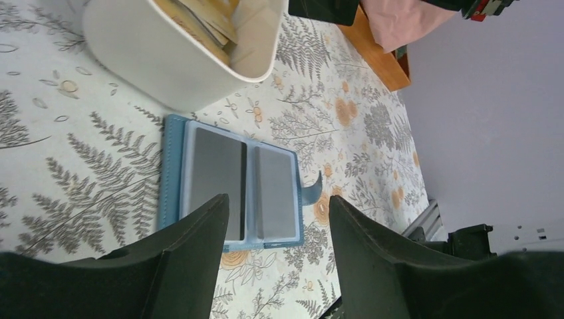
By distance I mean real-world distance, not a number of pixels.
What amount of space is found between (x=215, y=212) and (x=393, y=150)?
1.796 ft

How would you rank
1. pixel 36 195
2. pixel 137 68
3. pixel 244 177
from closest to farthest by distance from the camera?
pixel 36 195
pixel 137 68
pixel 244 177

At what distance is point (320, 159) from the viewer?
374mm

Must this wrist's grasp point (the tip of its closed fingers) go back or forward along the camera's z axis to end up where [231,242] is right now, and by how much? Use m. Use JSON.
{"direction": "forward", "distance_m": 0.078}

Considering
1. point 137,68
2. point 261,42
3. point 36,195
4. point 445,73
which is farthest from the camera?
point 445,73

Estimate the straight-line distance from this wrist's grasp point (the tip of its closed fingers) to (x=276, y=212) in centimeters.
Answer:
12.7

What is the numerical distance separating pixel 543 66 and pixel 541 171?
0.745ft

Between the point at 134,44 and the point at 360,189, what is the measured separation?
0.368 m

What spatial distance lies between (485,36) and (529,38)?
7.9 centimetres

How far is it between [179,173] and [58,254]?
0.084 m

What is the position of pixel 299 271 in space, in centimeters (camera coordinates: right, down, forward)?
(1.7, 11.4, 29.9)

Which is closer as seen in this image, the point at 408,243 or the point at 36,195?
the point at 408,243

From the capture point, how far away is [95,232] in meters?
0.167

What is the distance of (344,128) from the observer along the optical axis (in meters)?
0.444

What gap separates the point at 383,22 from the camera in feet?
1.567

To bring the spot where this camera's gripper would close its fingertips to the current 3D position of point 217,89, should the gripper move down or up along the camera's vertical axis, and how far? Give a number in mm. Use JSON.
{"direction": "up", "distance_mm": 66}

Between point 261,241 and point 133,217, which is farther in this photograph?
point 261,241

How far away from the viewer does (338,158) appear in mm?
410

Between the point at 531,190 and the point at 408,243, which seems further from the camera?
the point at 531,190

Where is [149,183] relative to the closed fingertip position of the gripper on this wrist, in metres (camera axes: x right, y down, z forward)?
(-0.091, -0.004, 0.048)

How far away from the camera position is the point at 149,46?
15.7 cm

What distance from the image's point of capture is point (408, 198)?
617 millimetres

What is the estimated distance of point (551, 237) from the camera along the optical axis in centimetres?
37.5

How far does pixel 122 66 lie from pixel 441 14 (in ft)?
1.732

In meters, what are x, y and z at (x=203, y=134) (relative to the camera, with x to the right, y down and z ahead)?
(-0.063, -0.022, 0.226)

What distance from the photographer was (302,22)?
0.412m

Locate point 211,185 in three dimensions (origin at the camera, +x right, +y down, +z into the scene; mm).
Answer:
(-56, 18, 223)
